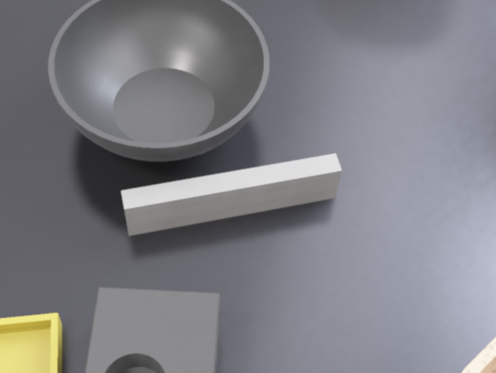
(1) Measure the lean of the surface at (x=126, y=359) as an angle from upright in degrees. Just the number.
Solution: 1
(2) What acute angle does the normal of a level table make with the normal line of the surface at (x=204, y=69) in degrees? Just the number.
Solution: 37
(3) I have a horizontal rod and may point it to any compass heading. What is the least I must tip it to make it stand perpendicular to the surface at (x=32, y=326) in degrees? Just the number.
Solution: 1
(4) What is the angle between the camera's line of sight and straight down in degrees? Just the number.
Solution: 33
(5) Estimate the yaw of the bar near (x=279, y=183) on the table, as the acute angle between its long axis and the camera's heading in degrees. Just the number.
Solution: 74
